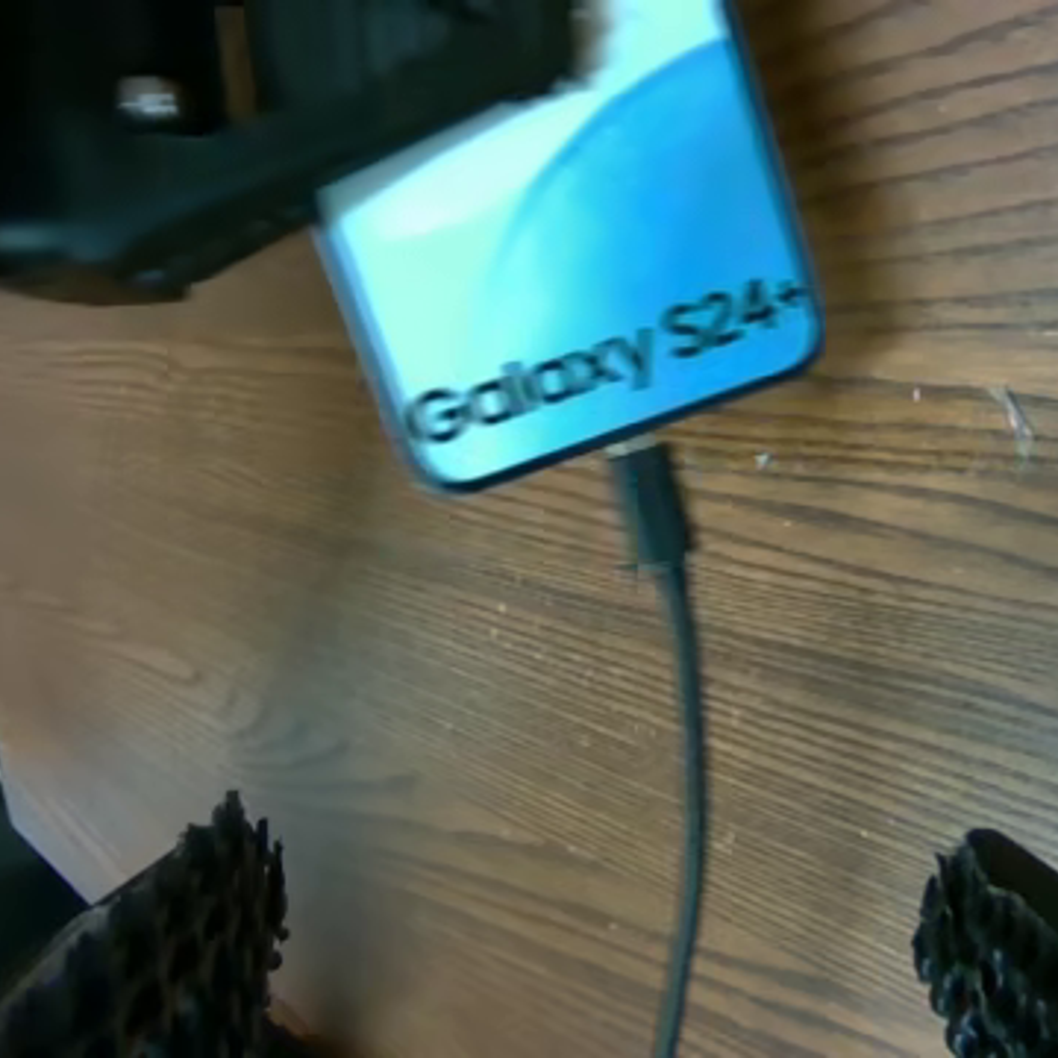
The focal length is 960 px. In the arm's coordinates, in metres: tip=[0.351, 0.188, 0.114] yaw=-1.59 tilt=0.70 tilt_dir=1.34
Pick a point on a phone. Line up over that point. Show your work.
Phone: pixel (562, 254)
Where the gripper would land: (1037, 566)
Offset right in the picture ≈ -0.062 m
Offset up in the picture ≈ 0.058 m
Picture right, in the arm's axes = (cos(yaw), sin(yaw)) = (cos(-1.59), sin(-1.59)) = (-0.019, -1.000)
Picture up, in the arm's axes = (-sin(yaw), cos(yaw)) = (1.000, -0.019)
Move = offset right × picture right + offset up × picture up = -0.062 × (-0.019, -1.000) + 0.058 × (1.000, -0.019) = (0.059, 0.061) m
Goal = tip + move = (0.351, 0.188) + (0.059, 0.061) = (0.410, 0.249) m
Distance to move = √(0.059² + 0.061²) = 0.085 m
Lined up already (within 0.02 m)? 0.085 ≥ 0.02, so no
